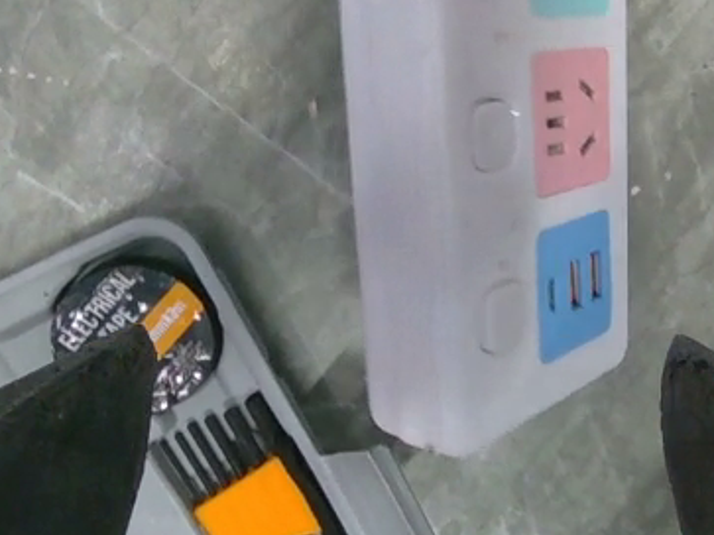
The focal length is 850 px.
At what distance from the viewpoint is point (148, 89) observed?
0.775 feet

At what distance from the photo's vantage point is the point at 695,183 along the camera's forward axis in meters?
0.251

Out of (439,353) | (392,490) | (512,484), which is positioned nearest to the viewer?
(439,353)

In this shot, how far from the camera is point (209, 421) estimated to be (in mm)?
247

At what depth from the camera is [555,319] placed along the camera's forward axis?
209mm

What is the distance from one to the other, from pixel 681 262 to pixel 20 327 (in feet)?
0.634

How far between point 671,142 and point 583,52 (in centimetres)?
6.2

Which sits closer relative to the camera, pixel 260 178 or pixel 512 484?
pixel 260 178

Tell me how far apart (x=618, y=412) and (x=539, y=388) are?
74 millimetres

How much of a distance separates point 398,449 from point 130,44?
0.142 meters

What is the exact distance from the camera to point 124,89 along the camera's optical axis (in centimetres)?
23.6

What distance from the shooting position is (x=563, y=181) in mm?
204

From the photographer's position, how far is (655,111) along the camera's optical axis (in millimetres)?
245

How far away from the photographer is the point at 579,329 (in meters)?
0.217

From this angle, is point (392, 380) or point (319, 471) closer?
point (392, 380)

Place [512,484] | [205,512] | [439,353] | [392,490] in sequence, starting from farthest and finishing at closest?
[512,484]
[205,512]
[392,490]
[439,353]

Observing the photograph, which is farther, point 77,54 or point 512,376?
point 77,54

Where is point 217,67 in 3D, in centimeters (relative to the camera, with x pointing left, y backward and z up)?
(3.7, -23.6, 5.5)

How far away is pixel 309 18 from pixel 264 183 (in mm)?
48

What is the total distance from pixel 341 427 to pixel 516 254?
0.098 metres

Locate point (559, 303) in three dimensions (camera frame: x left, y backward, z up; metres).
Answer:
(-0.051, -0.208, -0.009)

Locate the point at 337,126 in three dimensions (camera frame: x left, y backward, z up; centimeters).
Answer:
(0.5, -24.1, 4.0)

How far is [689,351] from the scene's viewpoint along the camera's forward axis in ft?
0.436
